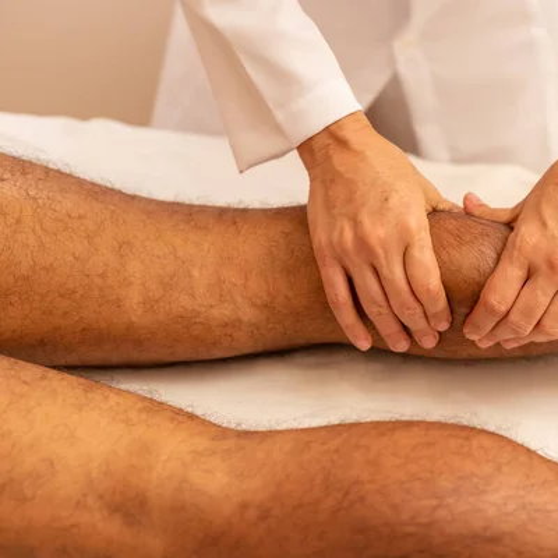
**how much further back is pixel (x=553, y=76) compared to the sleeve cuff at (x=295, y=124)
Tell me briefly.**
by 238 mm

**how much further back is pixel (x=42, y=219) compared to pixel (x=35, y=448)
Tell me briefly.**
by 147 mm

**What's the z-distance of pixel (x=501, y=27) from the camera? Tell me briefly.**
1260 mm.

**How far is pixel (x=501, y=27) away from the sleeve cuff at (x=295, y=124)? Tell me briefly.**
Best guess: 273 mm.

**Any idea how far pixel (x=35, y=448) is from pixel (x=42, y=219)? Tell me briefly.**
218 mm

